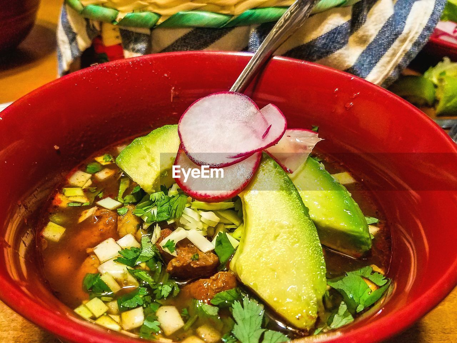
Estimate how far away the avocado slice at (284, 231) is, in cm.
12.7
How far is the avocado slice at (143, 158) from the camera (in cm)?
16.2
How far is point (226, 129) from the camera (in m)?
0.15
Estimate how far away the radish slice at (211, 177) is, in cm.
14.1
